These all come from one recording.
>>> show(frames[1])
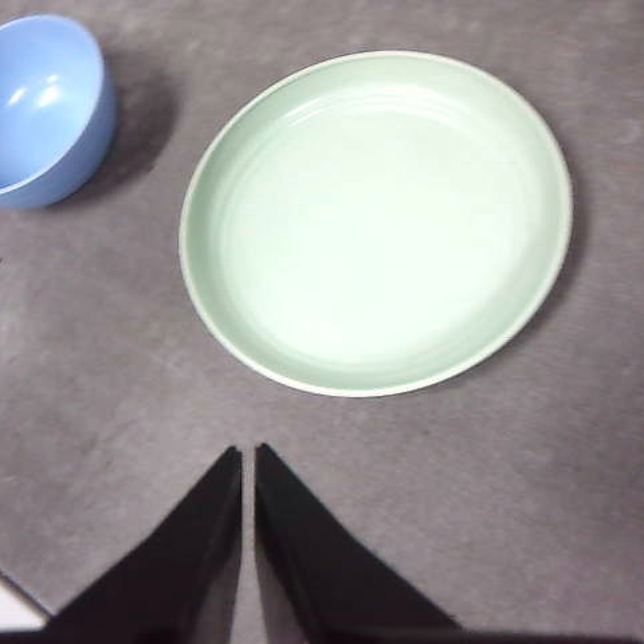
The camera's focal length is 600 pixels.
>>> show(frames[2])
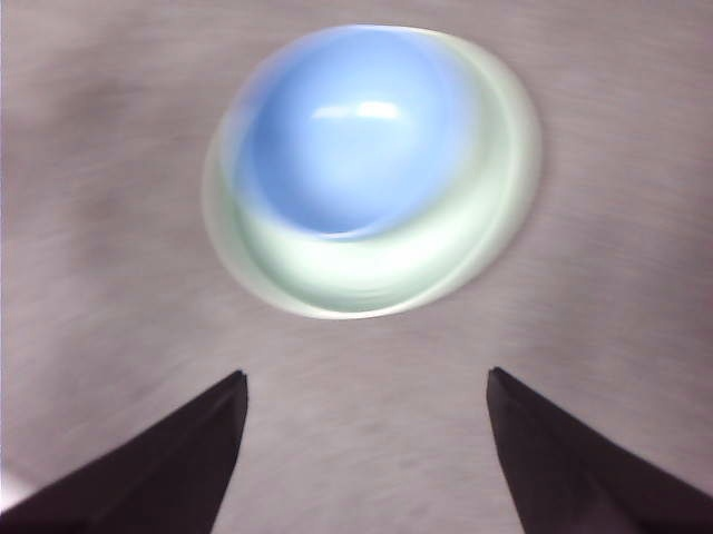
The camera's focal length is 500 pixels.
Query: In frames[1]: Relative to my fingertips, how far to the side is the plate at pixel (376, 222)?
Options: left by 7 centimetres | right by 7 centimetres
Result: right by 7 centimetres
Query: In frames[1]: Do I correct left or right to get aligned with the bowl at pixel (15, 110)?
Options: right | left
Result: left
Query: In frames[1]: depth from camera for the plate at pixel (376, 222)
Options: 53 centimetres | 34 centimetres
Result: 34 centimetres
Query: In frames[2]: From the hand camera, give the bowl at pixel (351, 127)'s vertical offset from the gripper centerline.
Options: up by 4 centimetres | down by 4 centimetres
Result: up by 4 centimetres
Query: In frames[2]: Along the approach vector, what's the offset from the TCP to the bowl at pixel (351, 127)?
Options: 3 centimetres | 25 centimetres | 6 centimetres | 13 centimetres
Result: 25 centimetres
